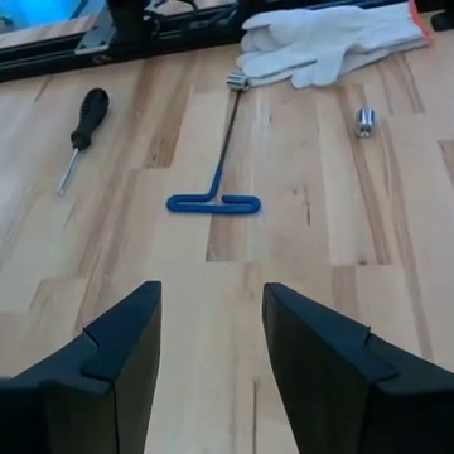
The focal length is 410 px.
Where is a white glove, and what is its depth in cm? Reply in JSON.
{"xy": [299, 42], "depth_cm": 44.1}
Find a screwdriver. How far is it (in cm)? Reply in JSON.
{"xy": [97, 100], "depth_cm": 46.0}
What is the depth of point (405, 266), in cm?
26.5
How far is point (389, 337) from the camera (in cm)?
23.8
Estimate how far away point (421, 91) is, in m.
0.37
